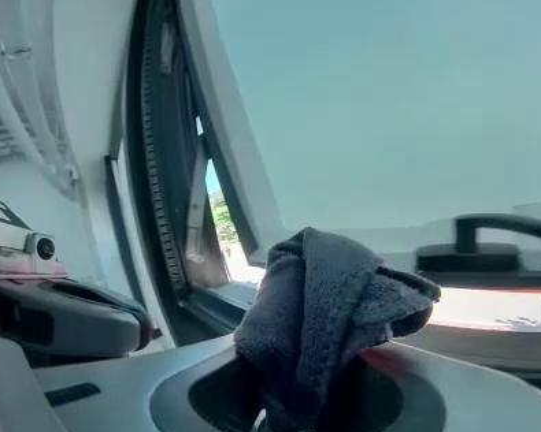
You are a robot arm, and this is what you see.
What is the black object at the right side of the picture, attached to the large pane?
A black handle.
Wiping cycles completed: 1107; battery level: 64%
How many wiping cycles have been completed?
A total of 1107 wiping cycles have been completed.
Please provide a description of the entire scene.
A dark grey, folded cloth is bunched up in the foreground, above a light grey surface with a dark recess. Behind it is a tilted window with a pale frame, a bluish-green pane and a black handle, and bright daylight with some greenery shows through a gap at its side. On the left are a white wall and a device with a small round lens.
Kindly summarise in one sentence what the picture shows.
The picture shows a dark, fuzzy cloth bunched up over a light grey surface with a dark recess, in front of a tilted window.
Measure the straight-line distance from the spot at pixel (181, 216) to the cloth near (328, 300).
approximately 369 millimeters
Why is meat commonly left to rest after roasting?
Resting allows the juices to redistribute through the meat, so that less is lost when it is carved.
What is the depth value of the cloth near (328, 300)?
approximately 73 millimeters
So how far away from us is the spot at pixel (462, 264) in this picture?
approximately 161 millimeters
